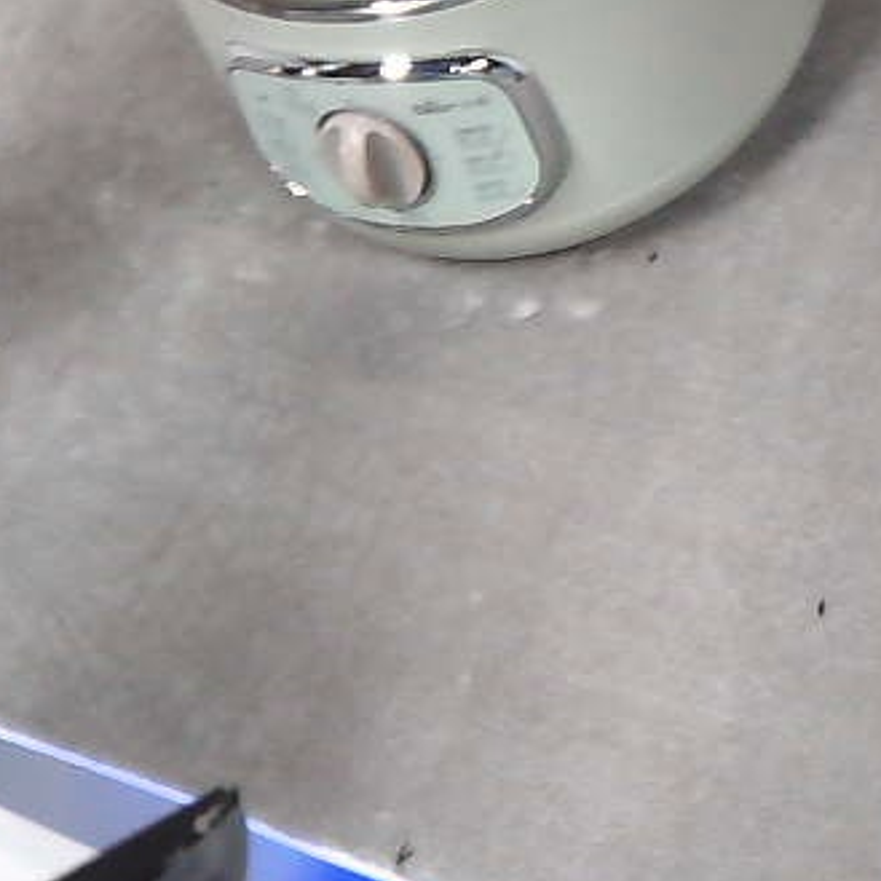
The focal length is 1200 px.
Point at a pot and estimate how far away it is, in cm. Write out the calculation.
Location: (595, 84)
Edge pixels: (236, 104), (777, 104)
Size in pixels = 777 - 236 = 541 px
True size ≈ 19.8 cm
Distance = focal length * true size / size in pixels = 1200 * 19.8 / 541 = 43.9 cm
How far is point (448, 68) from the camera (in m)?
0.385
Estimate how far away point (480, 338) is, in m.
0.476
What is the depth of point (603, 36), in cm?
38.6
